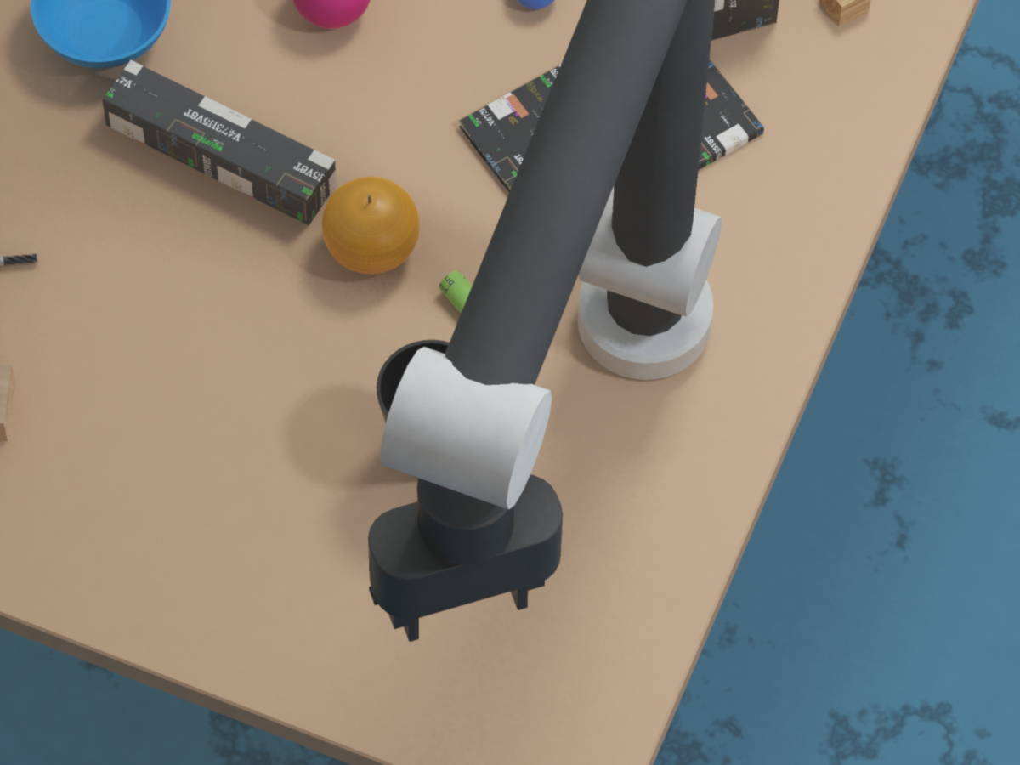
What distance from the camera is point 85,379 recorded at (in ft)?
9.992

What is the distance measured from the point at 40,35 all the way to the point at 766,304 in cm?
62.1

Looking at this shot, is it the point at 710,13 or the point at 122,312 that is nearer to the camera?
the point at 710,13

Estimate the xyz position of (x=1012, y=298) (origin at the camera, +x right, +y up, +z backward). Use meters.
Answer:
(0.496, 0.083, -3.868)

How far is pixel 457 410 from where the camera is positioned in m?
2.464

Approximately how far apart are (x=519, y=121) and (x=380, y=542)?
64.2cm

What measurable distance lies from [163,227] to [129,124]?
0.295ft

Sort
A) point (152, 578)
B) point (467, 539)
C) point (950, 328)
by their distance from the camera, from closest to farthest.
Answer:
point (467, 539) → point (152, 578) → point (950, 328)

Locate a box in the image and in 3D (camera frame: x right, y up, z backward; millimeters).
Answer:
[219, 142], at (-230, 190, -3101)

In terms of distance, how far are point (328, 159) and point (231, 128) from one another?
0.082 meters

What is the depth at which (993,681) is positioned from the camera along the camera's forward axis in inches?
144.66

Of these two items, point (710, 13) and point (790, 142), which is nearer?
point (710, 13)

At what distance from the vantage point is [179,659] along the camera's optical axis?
2.935 meters

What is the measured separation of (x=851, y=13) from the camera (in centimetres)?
319.7

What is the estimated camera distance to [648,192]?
2.841 m

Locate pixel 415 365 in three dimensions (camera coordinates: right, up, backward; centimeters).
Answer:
(-6.0, 1.0, -248.0)

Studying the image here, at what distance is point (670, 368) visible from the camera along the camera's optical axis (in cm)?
303.6

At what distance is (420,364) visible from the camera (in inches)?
97.72
